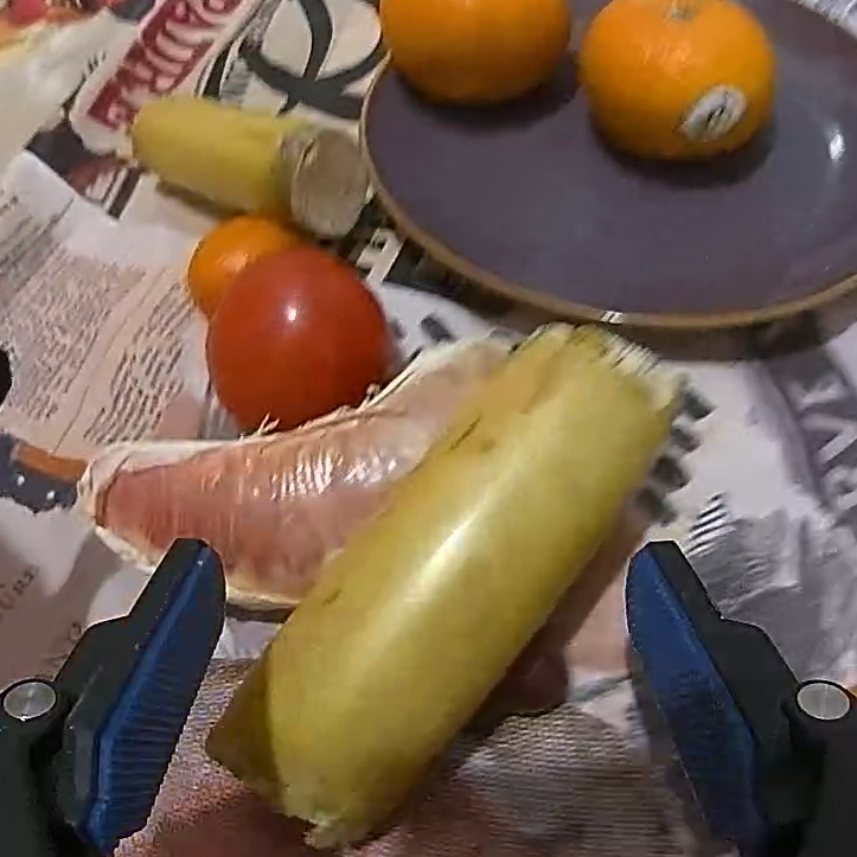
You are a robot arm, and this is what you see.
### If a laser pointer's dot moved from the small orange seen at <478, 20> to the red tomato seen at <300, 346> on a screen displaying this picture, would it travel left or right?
left

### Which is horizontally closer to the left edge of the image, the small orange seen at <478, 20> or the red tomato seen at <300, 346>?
the red tomato

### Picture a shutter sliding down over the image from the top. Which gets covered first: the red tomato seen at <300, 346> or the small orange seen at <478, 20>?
the small orange

